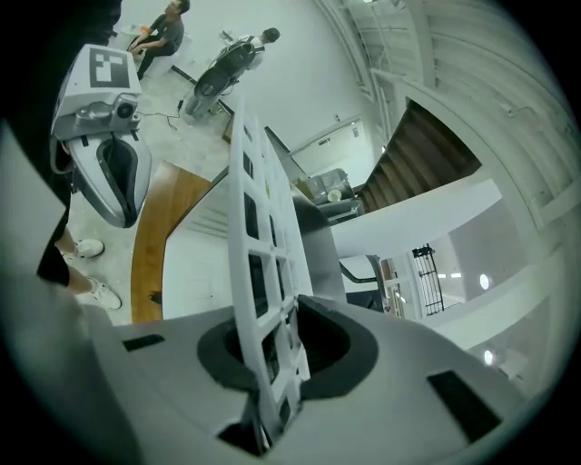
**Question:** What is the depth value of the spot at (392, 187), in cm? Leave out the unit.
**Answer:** 204.6

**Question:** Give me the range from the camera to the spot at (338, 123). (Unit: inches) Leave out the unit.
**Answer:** 104.6

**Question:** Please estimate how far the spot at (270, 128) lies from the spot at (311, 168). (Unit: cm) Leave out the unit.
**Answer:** 165.5

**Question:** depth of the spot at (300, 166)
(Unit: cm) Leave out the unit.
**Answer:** 380.3

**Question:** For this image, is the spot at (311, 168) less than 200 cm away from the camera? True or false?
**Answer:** False

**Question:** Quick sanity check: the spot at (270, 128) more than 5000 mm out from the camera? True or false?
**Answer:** False

